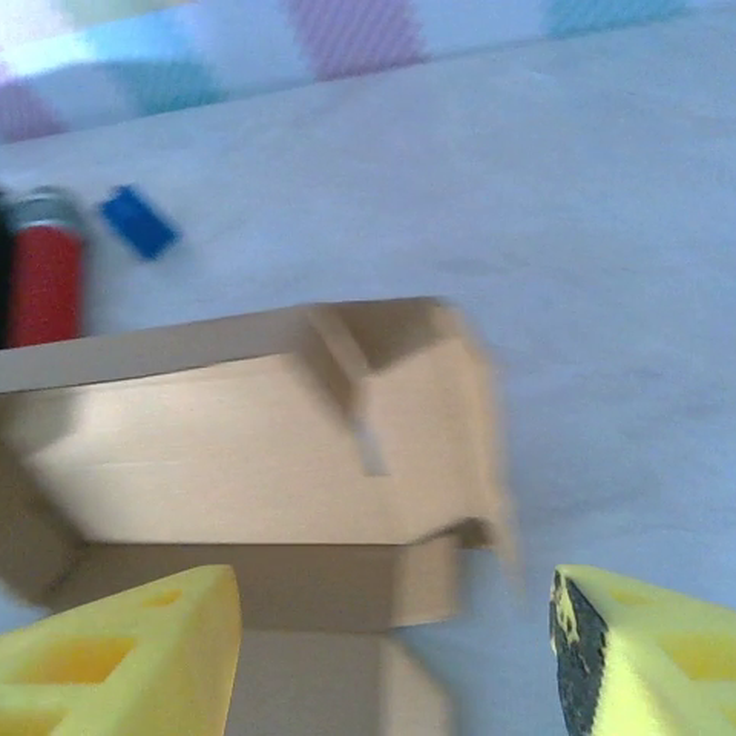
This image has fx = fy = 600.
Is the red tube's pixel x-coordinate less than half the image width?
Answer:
yes
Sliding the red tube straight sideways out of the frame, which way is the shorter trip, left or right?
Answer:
left
